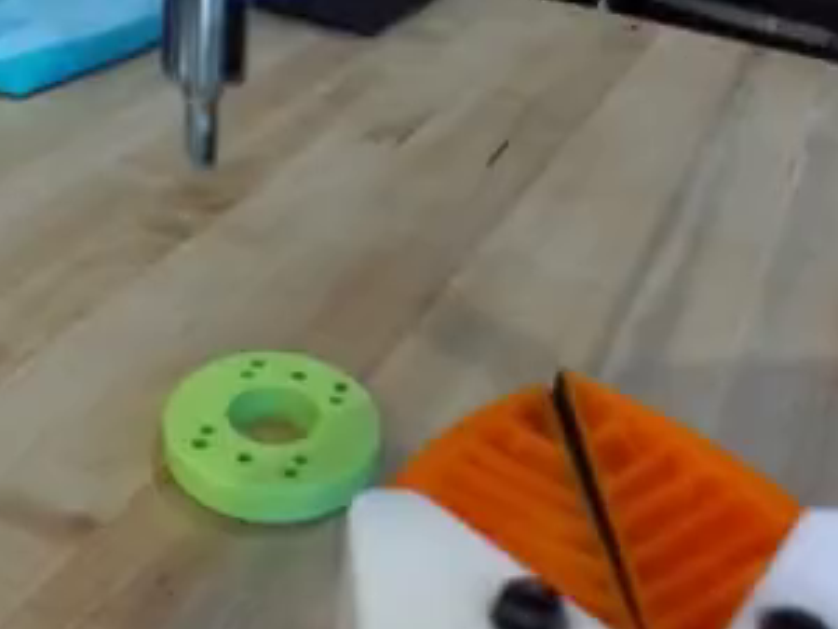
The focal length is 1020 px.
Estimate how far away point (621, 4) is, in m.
1.721
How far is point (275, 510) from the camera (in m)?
0.384
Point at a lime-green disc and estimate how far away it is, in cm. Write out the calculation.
Pixel: (272, 420)
Opposite edges: (163, 437), (378, 437)
Size in pixels = 378 − 163 = 215 px
Physical size ≈ 8.5 cm
Distance = focal length × physical size ÷ size in pixels = 1020 × 8.5 ÷ 215 = 40.3 cm
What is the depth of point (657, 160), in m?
0.675
